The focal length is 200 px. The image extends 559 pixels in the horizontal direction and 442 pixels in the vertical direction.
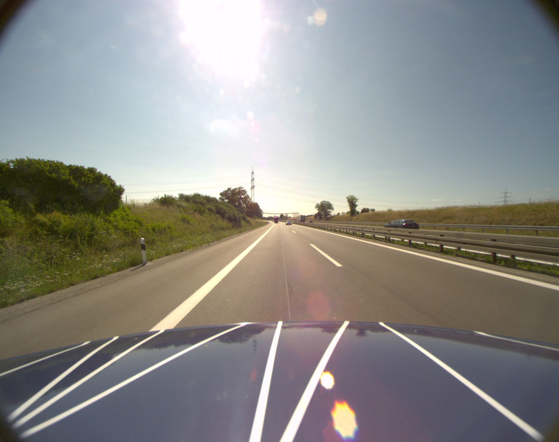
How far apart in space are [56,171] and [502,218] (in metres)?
37.0

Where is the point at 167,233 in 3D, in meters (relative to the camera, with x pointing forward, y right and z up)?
(14.99, -8.66, -0.76)

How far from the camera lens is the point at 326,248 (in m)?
11.1

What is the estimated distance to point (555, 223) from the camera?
1670 centimetres

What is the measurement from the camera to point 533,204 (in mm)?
21688

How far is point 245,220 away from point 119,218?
4388 cm

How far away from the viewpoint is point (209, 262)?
8192 millimetres

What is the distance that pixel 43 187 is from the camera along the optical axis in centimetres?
979

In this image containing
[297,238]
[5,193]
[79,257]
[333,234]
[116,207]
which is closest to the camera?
[79,257]

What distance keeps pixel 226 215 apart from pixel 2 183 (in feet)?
82.2

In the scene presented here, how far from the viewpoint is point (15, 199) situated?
8.73 meters

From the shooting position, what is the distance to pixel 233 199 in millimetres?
49526

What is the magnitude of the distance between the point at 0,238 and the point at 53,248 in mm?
1305

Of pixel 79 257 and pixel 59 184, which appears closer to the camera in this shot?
pixel 79 257

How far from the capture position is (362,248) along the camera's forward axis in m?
10.7

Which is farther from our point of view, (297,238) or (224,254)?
(297,238)

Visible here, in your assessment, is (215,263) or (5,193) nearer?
(215,263)

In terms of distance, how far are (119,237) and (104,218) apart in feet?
6.83

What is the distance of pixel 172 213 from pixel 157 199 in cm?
586

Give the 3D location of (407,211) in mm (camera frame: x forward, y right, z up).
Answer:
(42002, 27048, 2555)

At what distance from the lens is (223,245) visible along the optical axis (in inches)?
560

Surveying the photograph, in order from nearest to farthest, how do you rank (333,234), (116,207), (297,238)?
(116,207) → (297,238) → (333,234)

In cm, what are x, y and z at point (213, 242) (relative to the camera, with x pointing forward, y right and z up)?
(1697, -577, -170)
